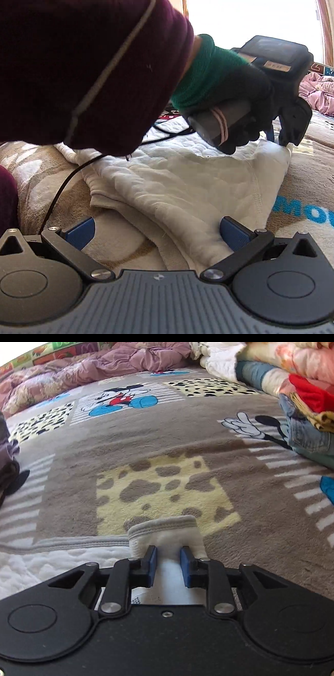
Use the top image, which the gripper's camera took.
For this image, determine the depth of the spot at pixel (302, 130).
21.3 cm
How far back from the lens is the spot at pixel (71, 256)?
6.1 cm
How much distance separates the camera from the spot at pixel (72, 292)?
4.0 cm
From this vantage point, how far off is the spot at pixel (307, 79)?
113.4 cm
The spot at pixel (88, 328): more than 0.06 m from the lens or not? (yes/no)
no
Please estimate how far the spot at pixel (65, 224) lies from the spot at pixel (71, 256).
11.2 cm
